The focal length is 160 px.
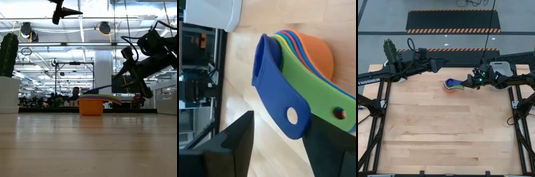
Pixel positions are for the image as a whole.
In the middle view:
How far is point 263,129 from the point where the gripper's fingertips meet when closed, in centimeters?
23.5

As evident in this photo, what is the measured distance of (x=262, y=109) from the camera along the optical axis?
0.337 m

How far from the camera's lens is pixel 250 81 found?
39.0 centimetres

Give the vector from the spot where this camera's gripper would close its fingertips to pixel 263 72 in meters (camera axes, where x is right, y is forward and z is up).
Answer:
(-0.009, 0.022, 0.033)

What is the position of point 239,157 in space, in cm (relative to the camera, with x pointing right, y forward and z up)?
(-1.2, 6.4, -2.8)

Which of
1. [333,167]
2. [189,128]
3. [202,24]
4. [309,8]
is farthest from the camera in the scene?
[189,128]

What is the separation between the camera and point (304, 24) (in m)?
0.232

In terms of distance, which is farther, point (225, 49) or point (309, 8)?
point (225, 49)

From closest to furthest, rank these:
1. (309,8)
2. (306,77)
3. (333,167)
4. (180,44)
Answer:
(333,167) < (306,77) < (309,8) < (180,44)

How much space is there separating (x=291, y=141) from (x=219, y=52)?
446mm

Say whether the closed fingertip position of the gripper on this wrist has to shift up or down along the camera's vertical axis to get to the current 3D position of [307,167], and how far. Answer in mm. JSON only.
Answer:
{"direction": "down", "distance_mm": 92}

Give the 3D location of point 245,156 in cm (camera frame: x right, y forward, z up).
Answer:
(-1.1, 7.7, -3.3)

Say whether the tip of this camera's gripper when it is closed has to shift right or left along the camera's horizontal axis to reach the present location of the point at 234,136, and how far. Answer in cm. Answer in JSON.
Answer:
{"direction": "left", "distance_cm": 2.0}

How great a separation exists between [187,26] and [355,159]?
284.9 cm

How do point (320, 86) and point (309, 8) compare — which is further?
point (309, 8)

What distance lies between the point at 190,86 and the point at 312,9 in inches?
19.06

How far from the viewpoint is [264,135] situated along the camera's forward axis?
0.333 metres

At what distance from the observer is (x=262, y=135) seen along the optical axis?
1.112 feet

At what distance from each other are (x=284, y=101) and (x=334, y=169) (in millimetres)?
50

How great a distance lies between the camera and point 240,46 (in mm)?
449

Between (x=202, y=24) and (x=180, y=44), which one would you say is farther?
(x=180, y=44)

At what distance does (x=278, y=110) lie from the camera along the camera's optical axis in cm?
11.5

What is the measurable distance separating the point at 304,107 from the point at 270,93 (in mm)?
37

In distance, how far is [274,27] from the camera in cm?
29.9

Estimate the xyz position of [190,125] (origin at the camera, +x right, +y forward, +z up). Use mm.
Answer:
(-2351, 4772, -1142)

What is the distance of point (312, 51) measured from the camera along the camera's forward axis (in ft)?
0.522
